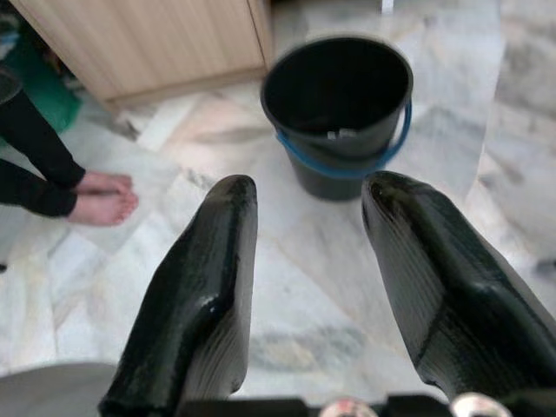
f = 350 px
How far into the scene is point (x=70, y=272), counting from the camera? No need to be exact. -> 36 in.
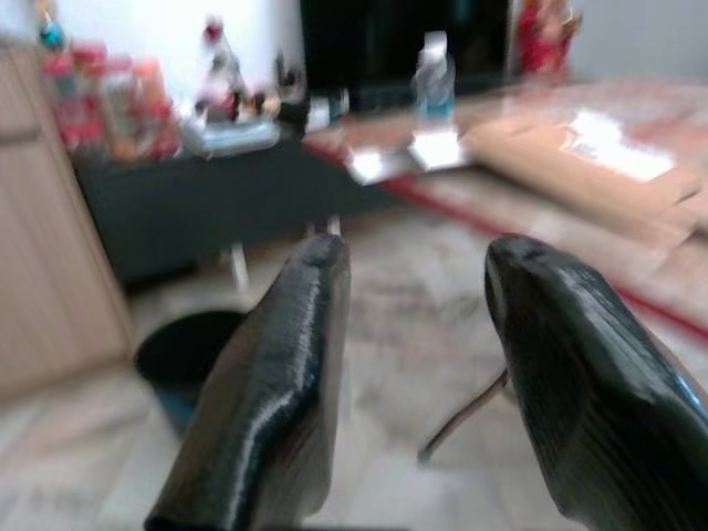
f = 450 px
How far into the scene is point (x=591, y=239), counting from the camera? No need to be exact. -> 14 in.
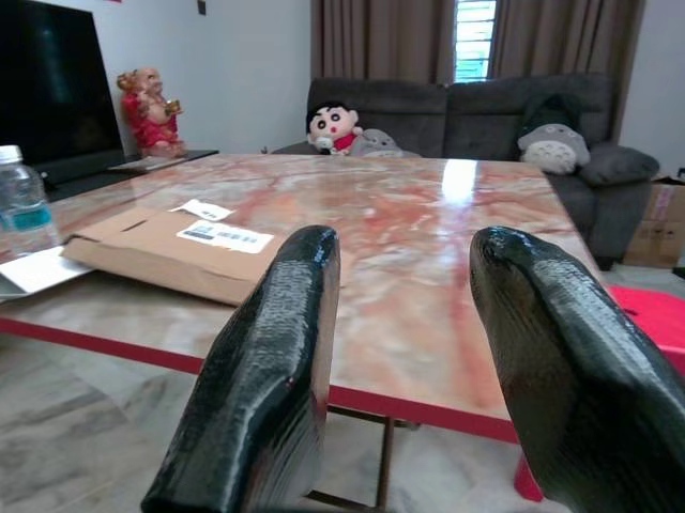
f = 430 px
How far into the scene is point (x=76, y=341), counting from the camera? No need to be exact. -> 14 in.
